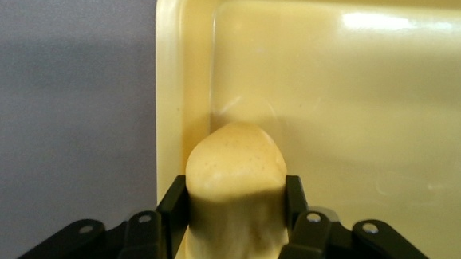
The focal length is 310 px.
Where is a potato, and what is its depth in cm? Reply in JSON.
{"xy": [236, 162], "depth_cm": 13.5}
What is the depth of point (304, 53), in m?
0.18
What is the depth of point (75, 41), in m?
0.19
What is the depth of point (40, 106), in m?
0.20
